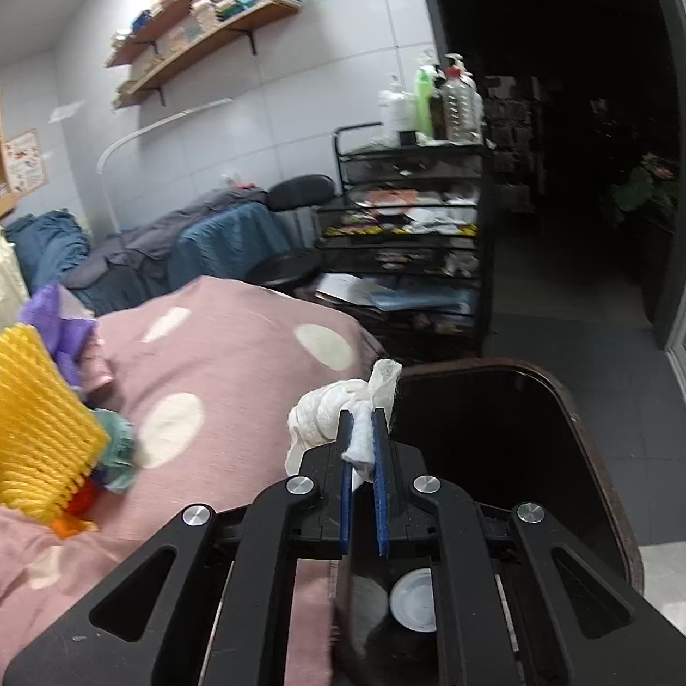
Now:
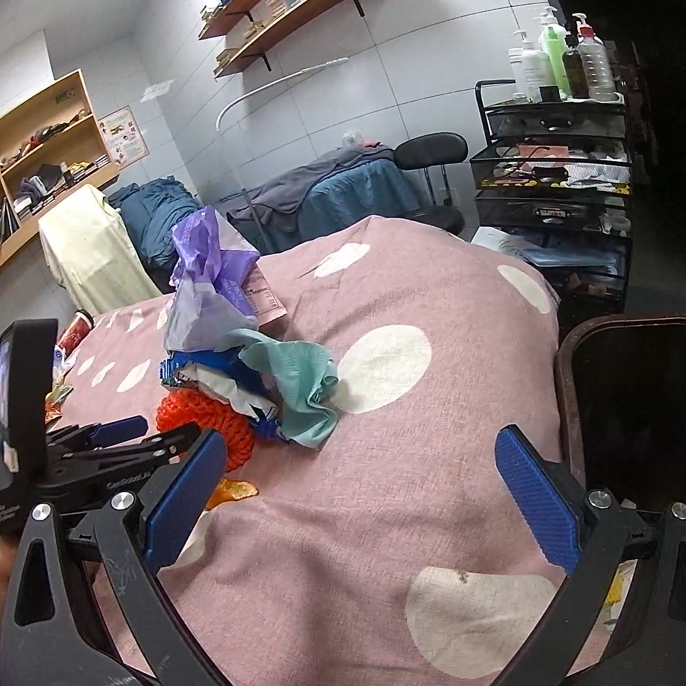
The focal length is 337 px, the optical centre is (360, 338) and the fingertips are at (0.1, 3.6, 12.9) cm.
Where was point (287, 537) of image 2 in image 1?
[96, 562]
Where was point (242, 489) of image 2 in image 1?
[87, 527]
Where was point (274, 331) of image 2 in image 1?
[104, 393]
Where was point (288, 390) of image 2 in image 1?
[99, 449]
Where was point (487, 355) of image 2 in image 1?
[247, 420]
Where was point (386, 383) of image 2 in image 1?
[167, 444]
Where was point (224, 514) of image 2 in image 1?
[66, 545]
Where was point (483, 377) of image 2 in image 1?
[237, 441]
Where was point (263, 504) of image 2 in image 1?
[90, 538]
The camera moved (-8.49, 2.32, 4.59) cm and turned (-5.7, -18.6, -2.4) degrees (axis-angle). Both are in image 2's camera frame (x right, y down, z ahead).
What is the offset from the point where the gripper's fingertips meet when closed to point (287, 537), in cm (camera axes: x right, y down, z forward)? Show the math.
Match in image 1: (96, 562)
Lens distortion: too large to triangulate
Depth ≈ 13.4 cm
Right of the camera ≈ -3.4 cm
Down from the camera ≈ 9.3 cm
Offset = (right, down, depth) - fingertips = (-3.4, 9.3, 13.4) - (0.1, 3.6, 12.9) = (-3.5, 5.7, 0.5) cm
If I closed now, would that point be between the fingertips? no
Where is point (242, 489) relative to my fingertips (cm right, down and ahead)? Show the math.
Match in image 1: (87, 527)
Lens distortion: too large to triangulate
Depth ≈ 22.1 cm
Right of the camera ≈ -8.9 cm
Down from the camera ≈ 11.3 cm
Offset = (right, down, depth) - fingertips = (-8.9, 11.3, 22.1) - (0.1, 3.6, 12.9) = (-9.0, 7.7, 9.2) cm
If I closed now, would that point be between the fingertips? no
